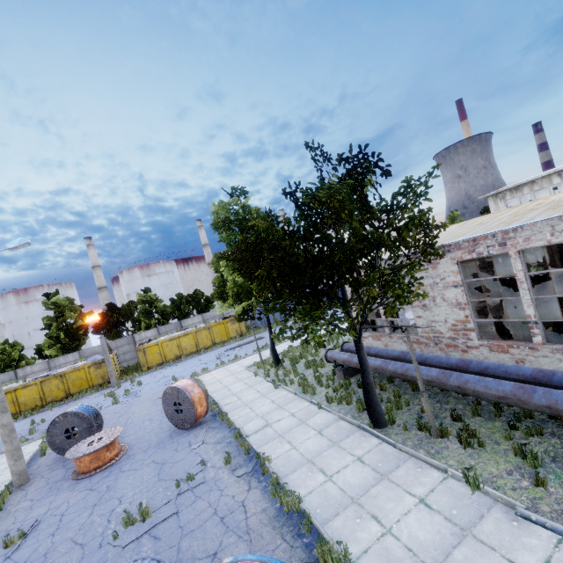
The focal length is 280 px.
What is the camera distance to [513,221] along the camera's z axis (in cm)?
962

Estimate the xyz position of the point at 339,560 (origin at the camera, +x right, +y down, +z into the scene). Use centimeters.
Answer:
(105, 510, 514)

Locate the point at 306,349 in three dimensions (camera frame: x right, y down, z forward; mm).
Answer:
(1675, 4556, 18812)

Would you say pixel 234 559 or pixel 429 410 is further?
pixel 429 410

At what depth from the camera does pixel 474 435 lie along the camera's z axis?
7348mm

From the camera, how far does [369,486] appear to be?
681 cm

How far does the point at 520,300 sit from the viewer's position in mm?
17688

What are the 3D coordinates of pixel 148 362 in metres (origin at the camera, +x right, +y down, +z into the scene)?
(-13.89, 8.48, 29.34)

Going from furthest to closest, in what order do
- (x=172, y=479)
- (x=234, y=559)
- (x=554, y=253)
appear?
1. (x=554, y=253)
2. (x=172, y=479)
3. (x=234, y=559)

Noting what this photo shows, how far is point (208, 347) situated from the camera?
3138 centimetres

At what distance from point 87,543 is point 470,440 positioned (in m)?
10.4

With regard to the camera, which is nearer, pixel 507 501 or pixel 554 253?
pixel 507 501

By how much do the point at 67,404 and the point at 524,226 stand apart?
107 ft

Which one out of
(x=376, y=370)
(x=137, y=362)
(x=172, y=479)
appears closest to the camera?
(x=172, y=479)

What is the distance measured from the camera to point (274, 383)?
1448cm

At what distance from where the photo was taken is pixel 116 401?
19.9 metres

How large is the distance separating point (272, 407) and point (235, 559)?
30.1 feet

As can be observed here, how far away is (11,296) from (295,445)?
68473 millimetres

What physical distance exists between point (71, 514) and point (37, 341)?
200ft

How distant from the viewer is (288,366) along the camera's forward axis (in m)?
17.7

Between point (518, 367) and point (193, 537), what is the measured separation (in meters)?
9.50

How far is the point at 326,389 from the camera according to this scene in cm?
1286

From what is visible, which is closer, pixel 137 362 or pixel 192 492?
pixel 192 492
